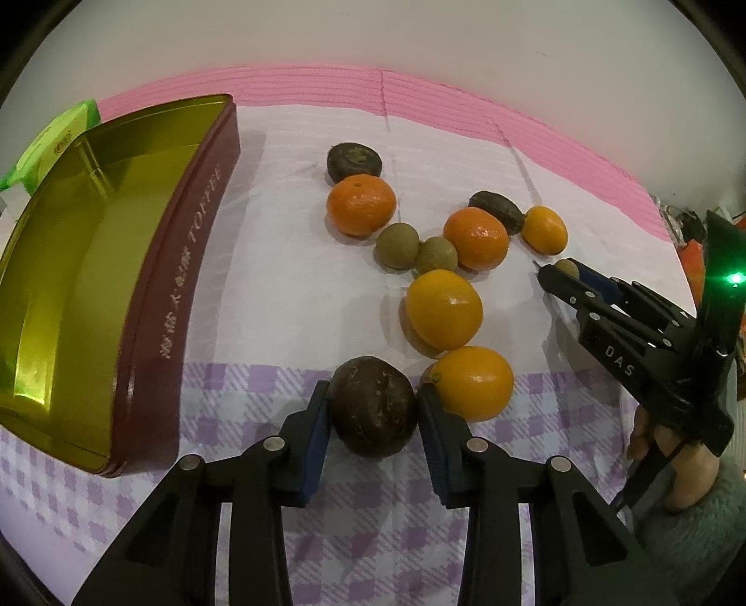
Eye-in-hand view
Width across the orange at pixel column 441, row 304, please. I need it in centimetres. No need to be exact.
Answer:
4 centimetres.
the dark fruit at pixel column 371, row 398 or the orange at pixel column 441, row 304 nearer to camera
Answer:
The dark fruit.
Jaw opening for the dark fruit at pixel column 371, row 398? I need it in centimetres. No need to be exact.
Answer:
3 centimetres.
Estimate how far the orange at pixel column 441, row 304 lies from the dark fruit at pixel column 371, row 398 in the physical scene. I need it in centimetres. No need to be exact.
Answer:
5 centimetres.
Find the distance between the cloth at pixel column 291, row 297 and the camera. I need it in centimetres. No need to be exact.
Answer:
14 centimetres.
